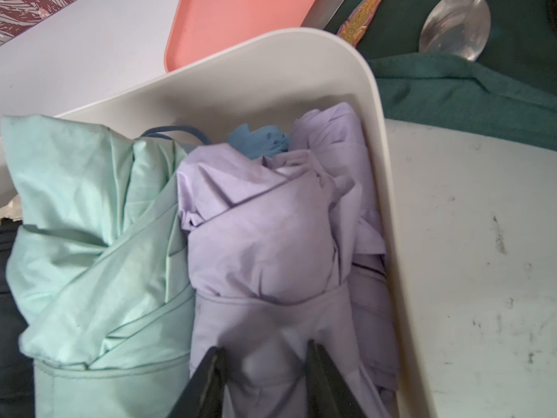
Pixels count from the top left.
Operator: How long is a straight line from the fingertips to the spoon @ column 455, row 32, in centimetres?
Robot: 21.7 centimetres.
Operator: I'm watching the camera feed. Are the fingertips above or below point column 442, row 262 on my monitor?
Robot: Below.
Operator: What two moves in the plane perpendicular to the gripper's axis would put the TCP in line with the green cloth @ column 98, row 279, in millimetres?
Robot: 57 millimetres to the left, 28 millimetres up.
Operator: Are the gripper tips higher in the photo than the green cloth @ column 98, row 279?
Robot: No.
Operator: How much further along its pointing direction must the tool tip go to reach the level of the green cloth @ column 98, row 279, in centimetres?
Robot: 0.7 centimetres.
